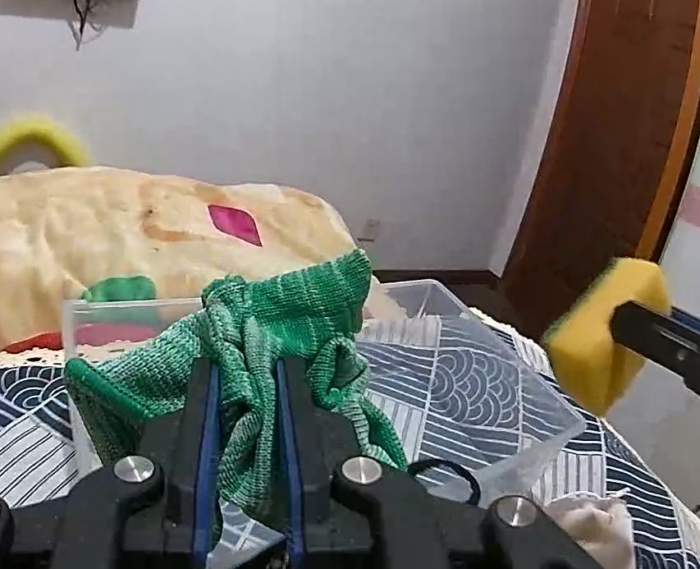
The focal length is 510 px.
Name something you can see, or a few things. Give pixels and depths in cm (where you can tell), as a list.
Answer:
- clear plastic bin (530, 405)
- green knitted cloth (292, 324): 12.7 cm

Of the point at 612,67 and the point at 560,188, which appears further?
the point at 560,188

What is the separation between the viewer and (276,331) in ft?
0.410

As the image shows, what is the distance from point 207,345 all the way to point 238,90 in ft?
5.025

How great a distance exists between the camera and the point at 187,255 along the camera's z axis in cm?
64.4

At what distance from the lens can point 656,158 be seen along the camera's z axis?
176.2 centimetres

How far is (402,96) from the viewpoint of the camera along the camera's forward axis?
1.813 m

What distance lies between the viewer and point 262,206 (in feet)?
2.861

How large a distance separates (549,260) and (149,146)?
1821 mm

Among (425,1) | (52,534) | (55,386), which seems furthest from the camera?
(425,1)

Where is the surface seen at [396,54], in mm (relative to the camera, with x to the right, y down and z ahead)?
(198, -830, 1715)

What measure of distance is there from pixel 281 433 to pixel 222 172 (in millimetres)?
1599

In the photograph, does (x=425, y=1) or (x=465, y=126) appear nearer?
(x=425, y=1)

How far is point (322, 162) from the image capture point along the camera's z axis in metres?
1.775

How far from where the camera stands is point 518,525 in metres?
0.072

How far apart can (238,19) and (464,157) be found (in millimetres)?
1170

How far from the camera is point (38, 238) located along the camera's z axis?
0.570 m

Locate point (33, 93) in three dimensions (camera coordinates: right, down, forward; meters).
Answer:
(-0.878, -0.540, 1.144)
